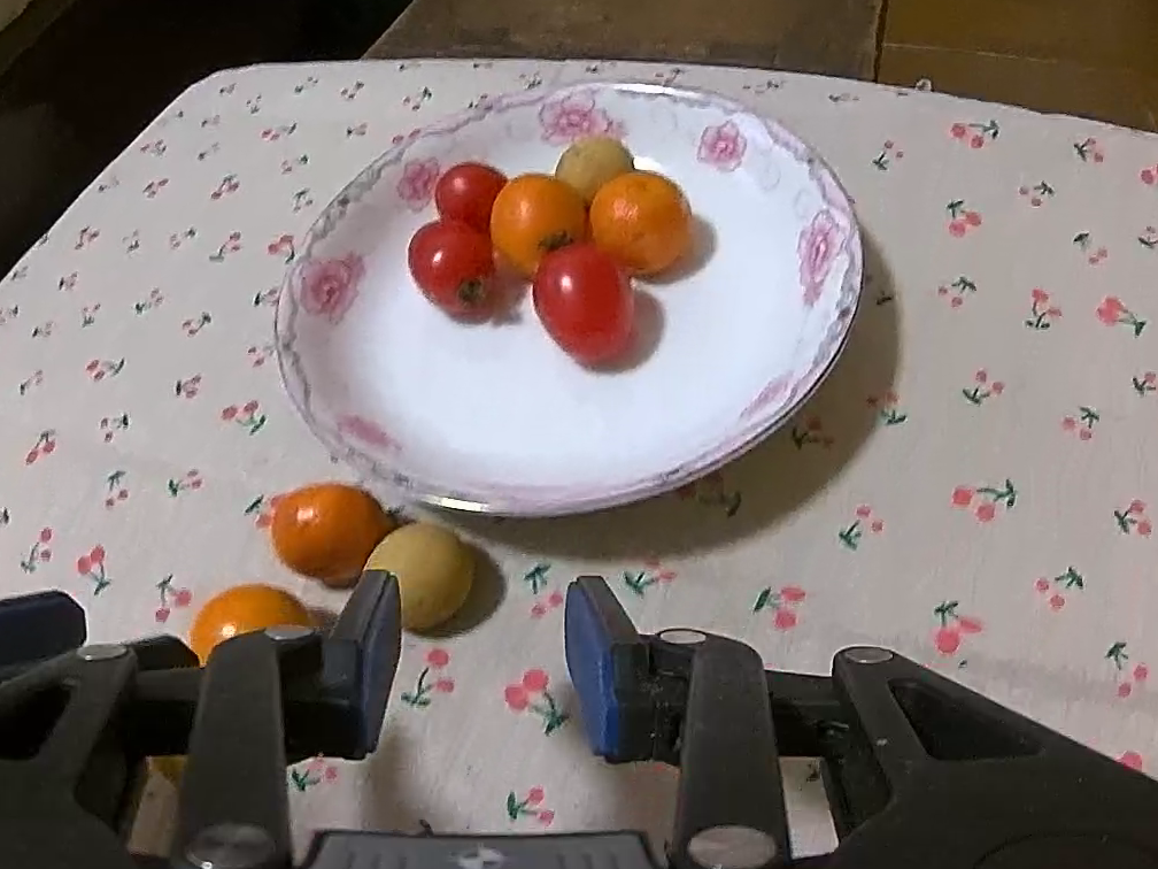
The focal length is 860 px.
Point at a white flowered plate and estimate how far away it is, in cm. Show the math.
Location: (455, 413)
Edge pixels: (278, 348), (860, 250)
Apparent span = √((860 − 278)² + (348 − 250)²) = 590 px
Physical span ≈ 18.3 cm
Distance = focal length × physical span / apparent span = 860 × 18.3 / 590 = 26.7 cm
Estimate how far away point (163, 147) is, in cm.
43.6
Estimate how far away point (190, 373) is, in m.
0.321
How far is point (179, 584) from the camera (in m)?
0.264
